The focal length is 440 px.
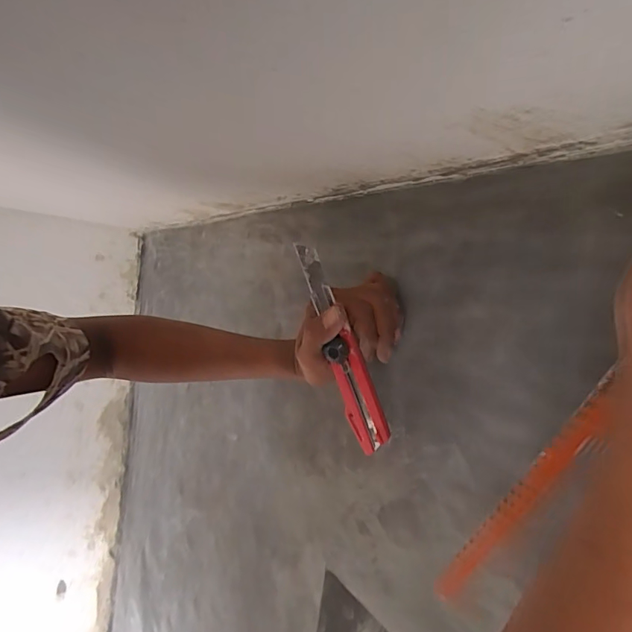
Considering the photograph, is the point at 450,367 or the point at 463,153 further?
the point at 450,367

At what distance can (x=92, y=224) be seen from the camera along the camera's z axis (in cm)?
106.0

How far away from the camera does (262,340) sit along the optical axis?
0.452m

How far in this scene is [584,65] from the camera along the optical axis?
17.7cm

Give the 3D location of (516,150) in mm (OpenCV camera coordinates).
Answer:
(126, -105, 276)

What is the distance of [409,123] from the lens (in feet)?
0.845

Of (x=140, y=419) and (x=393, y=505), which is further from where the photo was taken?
(x=140, y=419)

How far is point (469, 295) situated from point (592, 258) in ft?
0.278

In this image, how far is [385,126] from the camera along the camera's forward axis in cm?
26.7

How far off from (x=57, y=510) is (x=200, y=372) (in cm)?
88.1

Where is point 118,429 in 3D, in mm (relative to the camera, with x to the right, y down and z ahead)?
(-523, 301, 1157)

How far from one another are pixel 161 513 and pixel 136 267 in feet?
1.950

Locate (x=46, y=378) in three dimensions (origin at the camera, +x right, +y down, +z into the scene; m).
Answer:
(-0.235, 0.054, 0.380)

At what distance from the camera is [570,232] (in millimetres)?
269

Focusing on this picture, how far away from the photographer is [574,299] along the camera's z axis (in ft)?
0.873

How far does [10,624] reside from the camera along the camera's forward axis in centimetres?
101.3

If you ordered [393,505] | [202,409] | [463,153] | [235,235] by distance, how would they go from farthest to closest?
[202,409], [235,235], [393,505], [463,153]

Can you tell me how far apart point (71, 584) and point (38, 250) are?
0.857 meters

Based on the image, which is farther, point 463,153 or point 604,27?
point 463,153

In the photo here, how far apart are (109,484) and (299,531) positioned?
86.0 centimetres

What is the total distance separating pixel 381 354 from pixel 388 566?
18.4cm

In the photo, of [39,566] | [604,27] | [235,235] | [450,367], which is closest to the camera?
[604,27]

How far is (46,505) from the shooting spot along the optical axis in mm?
1040
